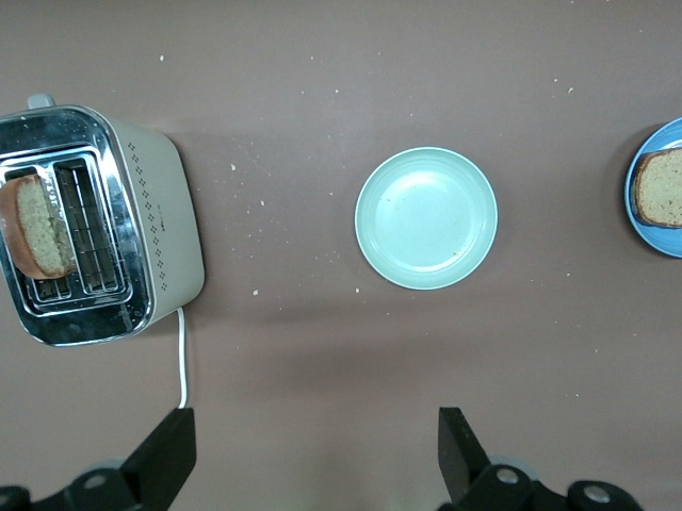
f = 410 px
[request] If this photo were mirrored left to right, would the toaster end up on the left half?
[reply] no
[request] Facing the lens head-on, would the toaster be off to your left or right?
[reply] right
